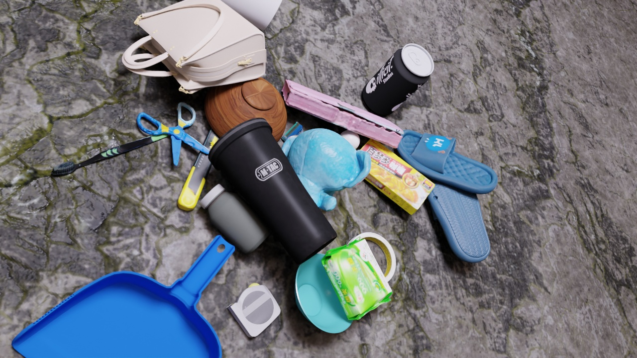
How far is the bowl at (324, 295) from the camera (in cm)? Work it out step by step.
Opposite edges: (305, 261), (335, 333)
True size across the line of sight: about 12.1 cm
Size in pixels = sqrt((335 - 305)^2 + (333 - 261)^2) = 78 px
Focal length: about 460 px
Depth = focal length * true size / size in pixels = 460 * 12.1 / 78 = 71.4 cm
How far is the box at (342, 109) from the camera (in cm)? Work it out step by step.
Opposite edges: (281, 89), (401, 138)
True size across the line of sight: about 24.1 cm
Size in pixels = sqrt((401 - 281)^2 + (138 - 89)^2) = 130 px
Depth = focal length * true size / size in pixels = 460 * 24.1 / 130 = 85.3 cm
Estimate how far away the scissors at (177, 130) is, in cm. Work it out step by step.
Opposite edges: (183, 102), (202, 152)
True size across the line of sight: about 8.7 cm
Size in pixels = sqrt((202 - 183)^2 + (152 - 102)^2) = 53 px
Depth = focal length * true size / size in pixels = 460 * 8.7 / 53 = 75.5 cm
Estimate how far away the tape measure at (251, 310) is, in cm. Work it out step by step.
Opposite edges: (238, 323), (272, 294)
True size across the line of sight: about 6.6 cm
Size in pixels = sqrt((272 - 238)^2 + (323 - 294)^2) = 45 px
Depth = focal length * true size / size in pixels = 460 * 6.6 / 45 = 67.5 cm
